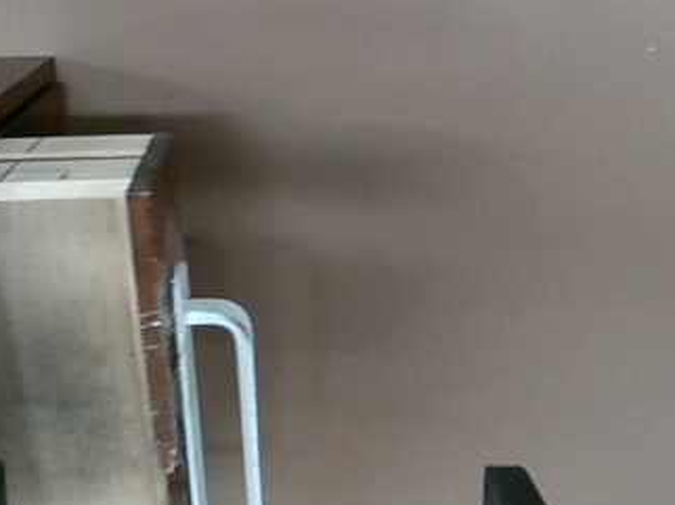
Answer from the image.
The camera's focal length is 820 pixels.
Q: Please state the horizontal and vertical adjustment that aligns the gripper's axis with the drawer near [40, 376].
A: 110 mm to the left, 80 mm down
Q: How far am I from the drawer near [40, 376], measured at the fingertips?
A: 256 mm
